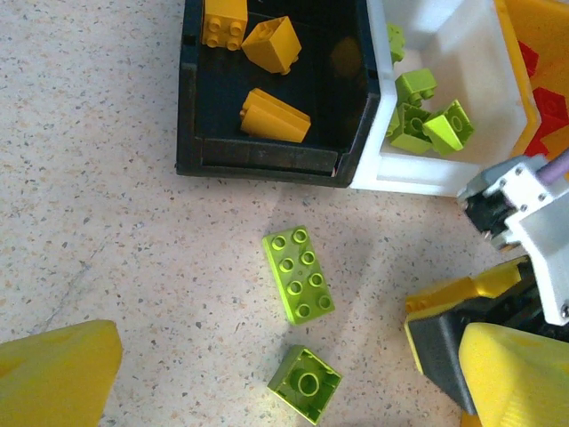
For this photo, is the small square lime-green brick at (306, 382) or the white plastic bin at (427, 173) closer to the camera?
The small square lime-green brick is nearer the lens.

the long lime-green eight-stud plastic brick at (299, 273), width
Answer in centimeters.
About 3.4 cm across.

Given the black plastic bin at (267, 165) and the yellow-orange bin at (544, 22), return the one closer to the camera.
That's the black plastic bin.

How far is it from the white plastic bin at (427, 173) over to the black plastic bin at (267, 165)? Answer in centimeters.
Looks like 12.1 cm.

